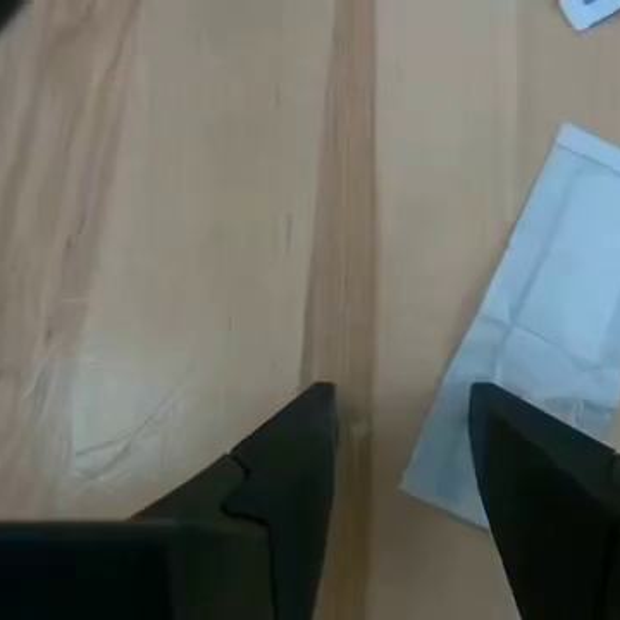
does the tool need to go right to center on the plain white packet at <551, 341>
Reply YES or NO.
YES
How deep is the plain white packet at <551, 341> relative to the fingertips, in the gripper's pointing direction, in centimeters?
1.1 cm
